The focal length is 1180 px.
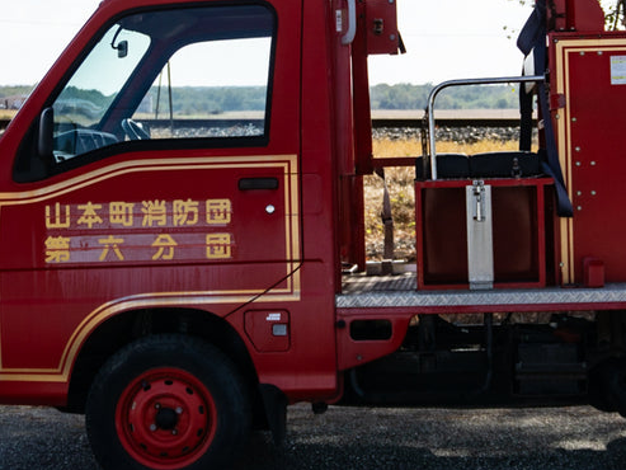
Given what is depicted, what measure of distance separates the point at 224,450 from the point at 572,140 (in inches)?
90.9

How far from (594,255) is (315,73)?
1.68 m

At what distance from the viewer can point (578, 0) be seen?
19.7 ft

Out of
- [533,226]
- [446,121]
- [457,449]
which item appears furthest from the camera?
[446,121]

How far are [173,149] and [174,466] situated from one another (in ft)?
5.16

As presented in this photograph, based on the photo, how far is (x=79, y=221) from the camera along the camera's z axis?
5.98m

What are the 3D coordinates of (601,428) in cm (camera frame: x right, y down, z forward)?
(178, 120, 727)

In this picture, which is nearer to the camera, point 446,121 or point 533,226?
point 533,226

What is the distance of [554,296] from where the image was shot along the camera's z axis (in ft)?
18.7

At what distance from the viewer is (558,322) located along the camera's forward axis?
6309 millimetres

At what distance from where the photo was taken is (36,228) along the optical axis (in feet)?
19.7

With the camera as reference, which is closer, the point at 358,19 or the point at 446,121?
the point at 358,19

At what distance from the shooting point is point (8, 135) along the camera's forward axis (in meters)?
6.06

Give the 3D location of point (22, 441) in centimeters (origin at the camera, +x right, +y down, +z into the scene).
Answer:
(-173, 123, 738)

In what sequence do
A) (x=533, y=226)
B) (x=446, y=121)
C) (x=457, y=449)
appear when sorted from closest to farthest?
(x=533, y=226), (x=457, y=449), (x=446, y=121)

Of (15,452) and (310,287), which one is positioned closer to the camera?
(310,287)

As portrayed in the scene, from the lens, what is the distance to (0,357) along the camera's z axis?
6069 mm

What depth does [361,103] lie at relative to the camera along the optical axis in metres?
6.71

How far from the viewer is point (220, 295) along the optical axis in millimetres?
5920

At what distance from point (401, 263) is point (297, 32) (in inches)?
75.0

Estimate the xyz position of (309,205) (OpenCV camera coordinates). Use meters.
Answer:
(-0.02, -0.15, 5.84)

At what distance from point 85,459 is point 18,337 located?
3.77 ft

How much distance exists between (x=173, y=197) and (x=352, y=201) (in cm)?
115
